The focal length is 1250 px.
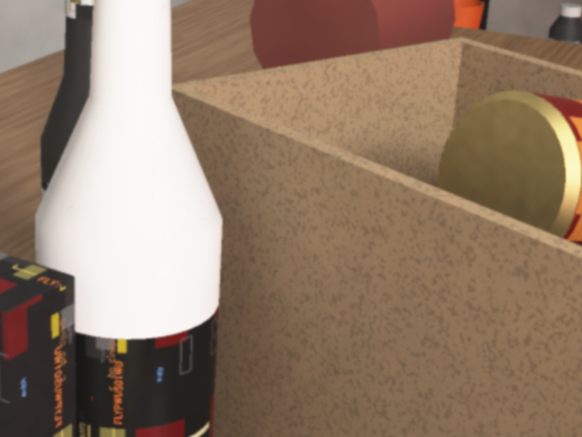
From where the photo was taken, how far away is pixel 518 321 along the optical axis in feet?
1.417

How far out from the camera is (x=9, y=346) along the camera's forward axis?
448 millimetres

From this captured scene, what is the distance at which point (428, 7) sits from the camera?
80.5 cm

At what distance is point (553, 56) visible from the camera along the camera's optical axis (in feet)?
5.252

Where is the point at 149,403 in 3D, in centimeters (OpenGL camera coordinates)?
(-5.7, -7.4, -49.7)

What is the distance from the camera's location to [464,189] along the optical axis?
0.533 meters

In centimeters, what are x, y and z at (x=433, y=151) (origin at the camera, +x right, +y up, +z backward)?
(7.9, 3.7, -69.4)

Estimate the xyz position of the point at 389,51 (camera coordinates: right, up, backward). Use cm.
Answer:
(5.1, 8.6, -65.1)

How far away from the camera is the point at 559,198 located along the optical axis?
497 mm

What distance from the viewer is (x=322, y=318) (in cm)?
51.3

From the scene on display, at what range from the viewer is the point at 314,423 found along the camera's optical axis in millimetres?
531

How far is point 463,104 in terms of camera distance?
2.259ft
